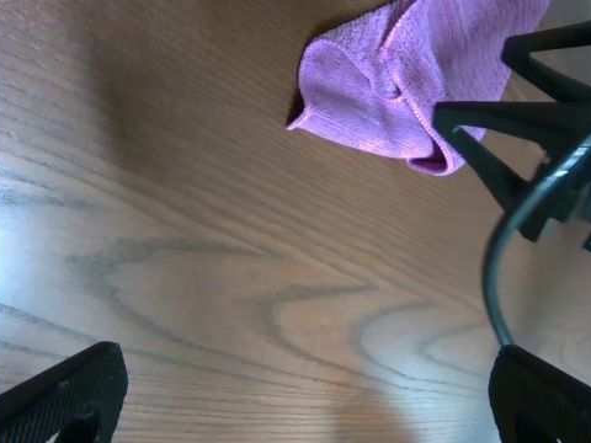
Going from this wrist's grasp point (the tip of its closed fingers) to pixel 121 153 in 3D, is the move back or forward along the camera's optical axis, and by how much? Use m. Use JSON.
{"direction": "forward", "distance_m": 0.115}

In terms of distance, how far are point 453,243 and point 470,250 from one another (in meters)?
0.03

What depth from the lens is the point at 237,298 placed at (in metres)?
0.27

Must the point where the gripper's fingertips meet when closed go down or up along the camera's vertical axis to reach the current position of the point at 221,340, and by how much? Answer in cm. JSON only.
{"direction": "down", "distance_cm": 4.7}

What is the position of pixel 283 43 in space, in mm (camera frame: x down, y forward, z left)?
(-106, 238, 7)

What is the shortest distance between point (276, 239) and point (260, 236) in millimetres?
12

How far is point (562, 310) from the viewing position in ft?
1.77

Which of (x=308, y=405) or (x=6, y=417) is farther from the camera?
(x=308, y=405)

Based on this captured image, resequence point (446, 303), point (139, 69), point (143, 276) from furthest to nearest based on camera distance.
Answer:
point (446, 303) > point (143, 276) > point (139, 69)

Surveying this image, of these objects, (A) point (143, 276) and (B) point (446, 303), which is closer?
(A) point (143, 276)

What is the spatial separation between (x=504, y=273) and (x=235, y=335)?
315 millimetres

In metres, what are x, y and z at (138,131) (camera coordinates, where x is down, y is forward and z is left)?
(-0.047, 0.211, 0.082)

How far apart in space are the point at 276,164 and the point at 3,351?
18.0 cm

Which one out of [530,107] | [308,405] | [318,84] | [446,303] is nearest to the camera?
[530,107]

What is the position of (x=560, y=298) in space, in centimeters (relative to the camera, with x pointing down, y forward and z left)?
(10.4, 52.6, -35.7)

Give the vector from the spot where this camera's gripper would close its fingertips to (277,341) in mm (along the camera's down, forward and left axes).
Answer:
(55, 202, 14)

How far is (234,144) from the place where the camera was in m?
0.24

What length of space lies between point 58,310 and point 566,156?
249 mm

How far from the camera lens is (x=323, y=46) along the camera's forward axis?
0.809 feet

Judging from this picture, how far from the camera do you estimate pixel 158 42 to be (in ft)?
0.67

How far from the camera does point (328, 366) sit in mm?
332

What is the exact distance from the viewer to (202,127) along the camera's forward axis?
0.746ft

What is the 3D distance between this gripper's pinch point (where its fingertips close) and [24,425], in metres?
0.05

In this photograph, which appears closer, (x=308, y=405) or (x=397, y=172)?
(x=397, y=172)

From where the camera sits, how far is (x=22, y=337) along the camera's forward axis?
0.688 feet

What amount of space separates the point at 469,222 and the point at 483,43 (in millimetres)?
157

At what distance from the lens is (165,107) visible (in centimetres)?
21.5
